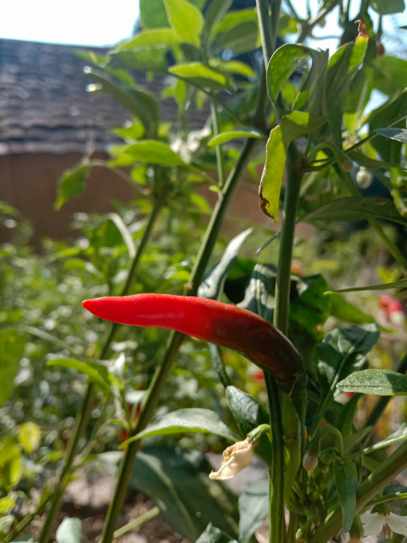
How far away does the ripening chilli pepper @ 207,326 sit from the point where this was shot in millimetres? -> 205 millimeters
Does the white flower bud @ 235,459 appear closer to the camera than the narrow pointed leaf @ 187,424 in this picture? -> Yes
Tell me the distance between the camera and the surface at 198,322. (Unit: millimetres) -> 205 millimeters
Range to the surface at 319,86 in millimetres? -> 214 millimeters
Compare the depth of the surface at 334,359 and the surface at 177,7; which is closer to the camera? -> The surface at 334,359
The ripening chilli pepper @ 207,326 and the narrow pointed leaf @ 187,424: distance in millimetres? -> 49 millimeters
